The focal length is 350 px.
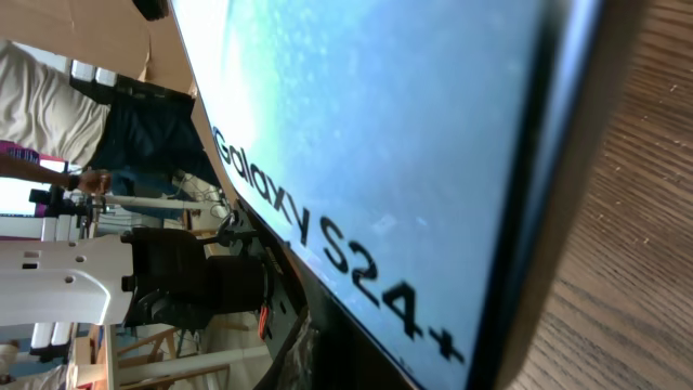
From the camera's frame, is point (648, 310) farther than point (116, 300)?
No

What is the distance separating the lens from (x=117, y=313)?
0.948 ft

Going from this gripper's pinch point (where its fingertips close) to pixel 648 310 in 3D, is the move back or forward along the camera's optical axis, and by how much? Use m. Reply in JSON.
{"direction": "forward", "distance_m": 0.077}

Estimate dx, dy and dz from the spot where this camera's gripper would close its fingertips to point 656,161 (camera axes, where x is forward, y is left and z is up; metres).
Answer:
(0.080, -0.158, 0.051)

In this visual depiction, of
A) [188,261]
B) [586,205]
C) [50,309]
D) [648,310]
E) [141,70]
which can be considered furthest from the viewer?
[141,70]

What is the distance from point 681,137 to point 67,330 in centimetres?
229.3

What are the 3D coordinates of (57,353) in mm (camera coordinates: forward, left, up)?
(1730, 1419, -794)

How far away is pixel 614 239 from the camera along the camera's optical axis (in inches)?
7.26

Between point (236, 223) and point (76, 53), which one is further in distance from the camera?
point (76, 53)

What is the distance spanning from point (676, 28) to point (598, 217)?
0.331 ft

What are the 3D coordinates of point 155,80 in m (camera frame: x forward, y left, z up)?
(0.838, 0.452, 0.272)

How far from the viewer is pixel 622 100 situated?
189mm

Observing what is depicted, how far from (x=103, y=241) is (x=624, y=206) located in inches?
14.77

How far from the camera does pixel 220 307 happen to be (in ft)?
1.149

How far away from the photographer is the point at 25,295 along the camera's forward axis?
0.821ft

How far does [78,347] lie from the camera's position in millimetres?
1598

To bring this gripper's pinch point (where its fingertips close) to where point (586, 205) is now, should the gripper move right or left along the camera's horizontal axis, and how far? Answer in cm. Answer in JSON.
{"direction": "right", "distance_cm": 13.7}

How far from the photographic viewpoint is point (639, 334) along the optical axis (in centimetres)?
17.3

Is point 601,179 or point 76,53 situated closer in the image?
point 601,179

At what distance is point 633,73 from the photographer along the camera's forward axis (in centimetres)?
18.6

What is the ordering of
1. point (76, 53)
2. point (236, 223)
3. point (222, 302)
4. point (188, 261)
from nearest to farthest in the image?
point (188, 261) < point (222, 302) < point (236, 223) < point (76, 53)

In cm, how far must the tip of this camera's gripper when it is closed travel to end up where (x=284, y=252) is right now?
32.2

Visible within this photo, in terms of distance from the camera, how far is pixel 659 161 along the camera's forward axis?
0.571ft

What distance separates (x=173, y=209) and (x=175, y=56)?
1.937m

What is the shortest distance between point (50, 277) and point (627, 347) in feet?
1.213

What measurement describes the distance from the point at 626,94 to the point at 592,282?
0.337 ft

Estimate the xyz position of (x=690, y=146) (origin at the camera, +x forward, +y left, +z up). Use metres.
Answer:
(0.167, -0.166, 0.023)
